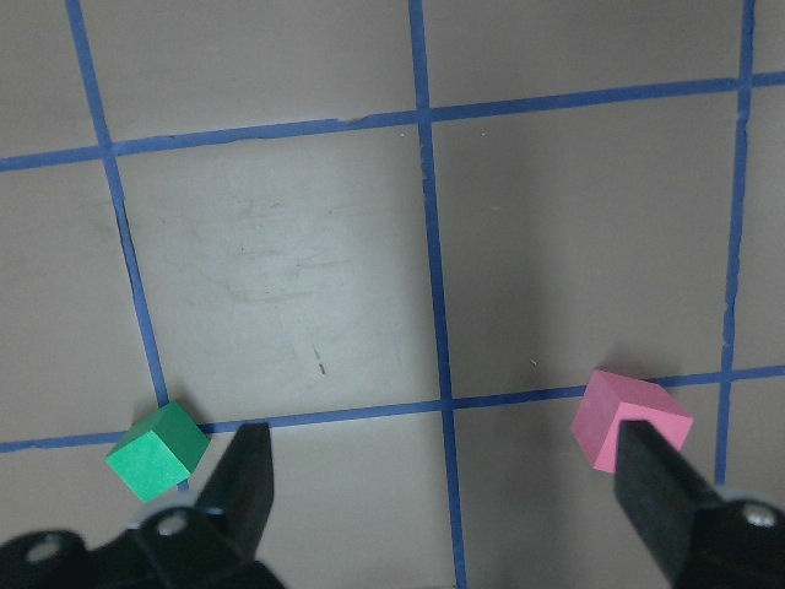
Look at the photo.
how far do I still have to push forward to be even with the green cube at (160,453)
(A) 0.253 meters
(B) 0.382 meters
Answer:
A
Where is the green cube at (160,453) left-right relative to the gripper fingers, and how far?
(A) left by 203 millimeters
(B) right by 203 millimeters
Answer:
A
